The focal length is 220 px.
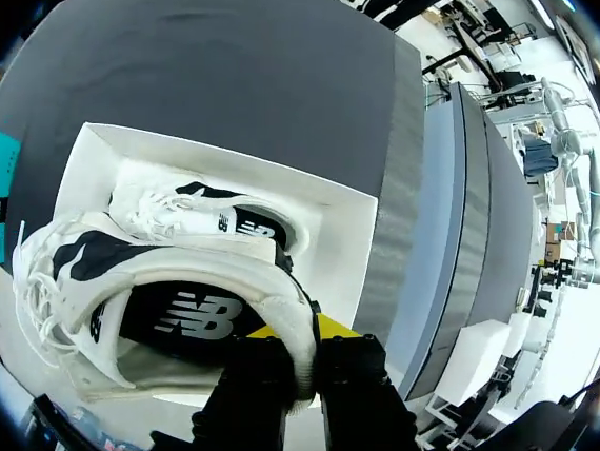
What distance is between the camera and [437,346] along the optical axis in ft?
1.807

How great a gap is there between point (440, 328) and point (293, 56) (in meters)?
0.840

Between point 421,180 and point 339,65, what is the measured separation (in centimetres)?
33.8

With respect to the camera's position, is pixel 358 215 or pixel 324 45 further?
pixel 324 45

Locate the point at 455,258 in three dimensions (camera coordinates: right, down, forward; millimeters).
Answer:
(478, 100, 559)

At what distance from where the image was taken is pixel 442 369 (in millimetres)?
582

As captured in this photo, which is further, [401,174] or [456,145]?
[456,145]

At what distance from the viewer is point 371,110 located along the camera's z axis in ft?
1.413

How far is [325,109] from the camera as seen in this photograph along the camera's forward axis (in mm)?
393

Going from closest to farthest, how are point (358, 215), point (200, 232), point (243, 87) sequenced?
1. point (200, 232)
2. point (358, 215)
3. point (243, 87)

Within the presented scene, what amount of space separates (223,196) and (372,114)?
0.370 meters

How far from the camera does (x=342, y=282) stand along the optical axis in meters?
0.269

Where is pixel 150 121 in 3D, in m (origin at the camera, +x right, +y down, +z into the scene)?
(-0.256, -0.177, 0.284)

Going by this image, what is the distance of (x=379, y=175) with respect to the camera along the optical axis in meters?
0.434

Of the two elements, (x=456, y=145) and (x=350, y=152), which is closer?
(x=350, y=152)

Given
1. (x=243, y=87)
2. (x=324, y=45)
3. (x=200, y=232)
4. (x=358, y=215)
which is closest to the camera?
(x=200, y=232)

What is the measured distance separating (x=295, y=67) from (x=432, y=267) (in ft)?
2.246

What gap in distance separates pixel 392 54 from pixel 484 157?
557mm

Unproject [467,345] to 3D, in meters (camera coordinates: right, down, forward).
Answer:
(0.609, 0.433, 0.547)

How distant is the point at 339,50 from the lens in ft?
1.333

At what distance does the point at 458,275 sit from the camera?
0.563 m

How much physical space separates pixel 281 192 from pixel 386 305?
33.7 cm

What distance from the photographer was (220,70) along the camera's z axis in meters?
0.321
